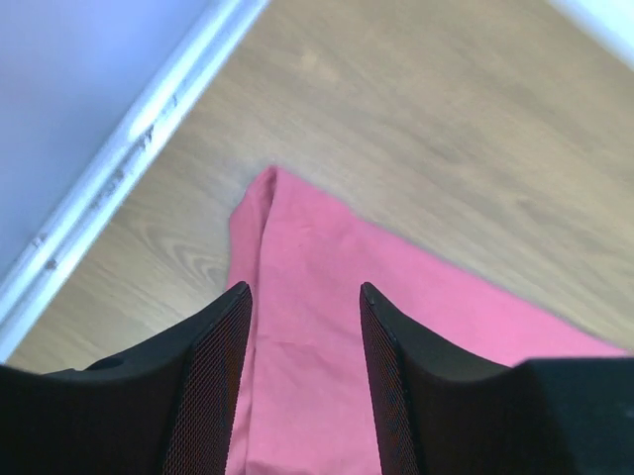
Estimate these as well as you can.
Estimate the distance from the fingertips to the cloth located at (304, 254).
~12.5cm

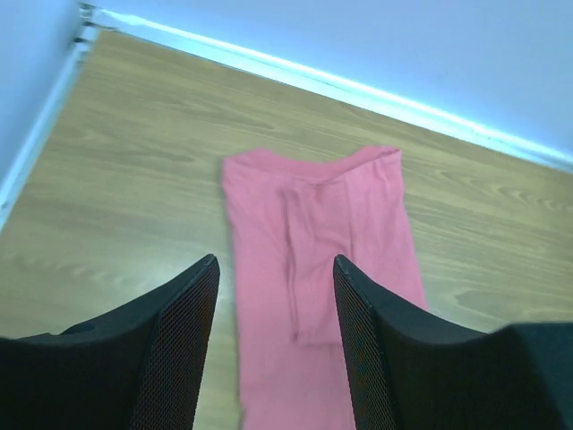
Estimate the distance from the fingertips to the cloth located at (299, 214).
~31.2cm

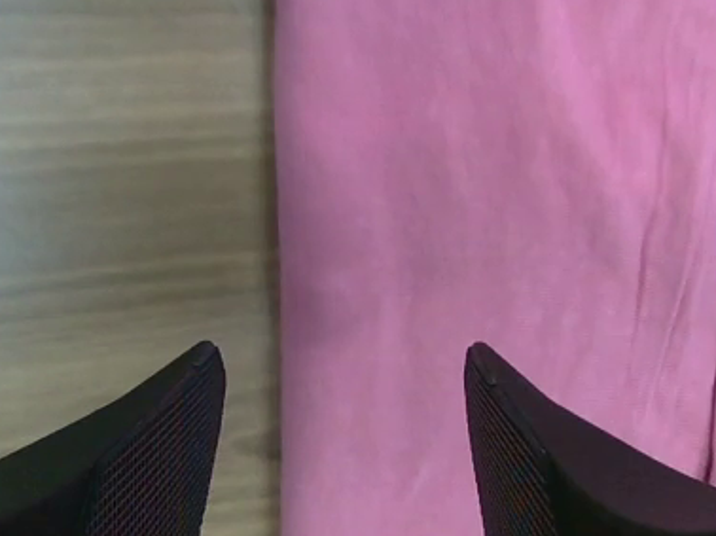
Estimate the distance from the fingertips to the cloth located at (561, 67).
~9.3cm

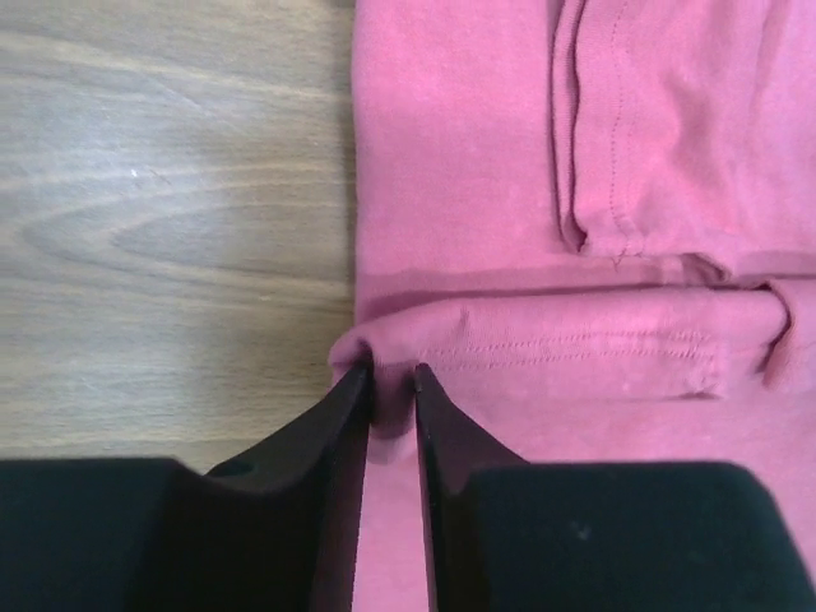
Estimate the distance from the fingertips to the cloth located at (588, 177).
~9.1cm

